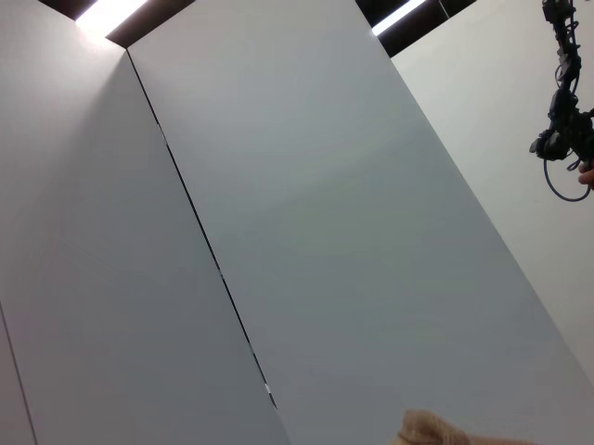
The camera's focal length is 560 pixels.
Operator: Which is closer to where the photo was taken from, the spot at pixel [508, 109] or the spot at pixel [221, 162]?
Robot: the spot at pixel [221, 162]
Operator: Please compute the straight-line distance between the spot at pixel [361, 71] and the spot at pixel [508, 109]. No need to be exact.
Robot: 1489 mm
Operator: Estimate depth: the spot at pixel [521, 107]. No need to be exact.
Robot: 2192 mm
Operator: How far away from the viewer does the spot at pixel [160, 91] sit? No need to be exact.
Robot: 1092 mm
Operator: I want to know how far the spot at pixel [361, 71] is from the camera. No need to be exact.
Robot: 927 mm
